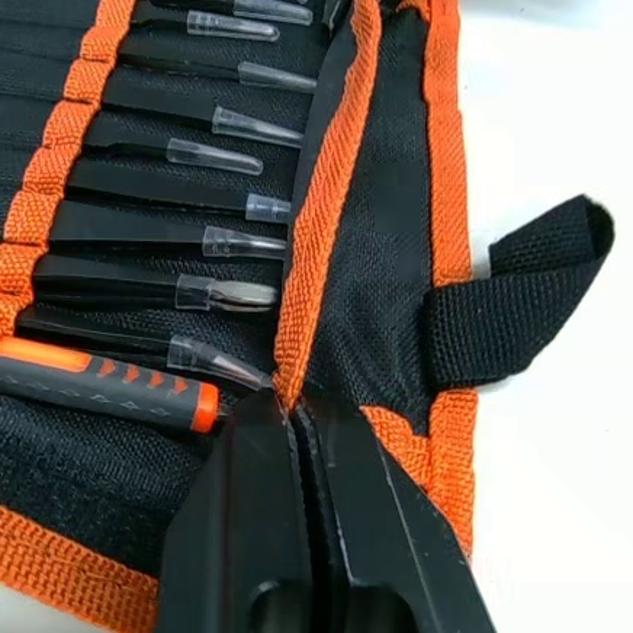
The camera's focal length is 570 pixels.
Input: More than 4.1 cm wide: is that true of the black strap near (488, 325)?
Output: No
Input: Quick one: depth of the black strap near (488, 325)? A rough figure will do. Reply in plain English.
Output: The camera's distance to the black strap near (488, 325) comes out to 11 cm.
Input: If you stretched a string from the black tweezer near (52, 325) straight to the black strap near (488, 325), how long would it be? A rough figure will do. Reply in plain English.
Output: The vector from the black tweezer near (52, 325) to the black strap near (488, 325) has a length of 9 cm.
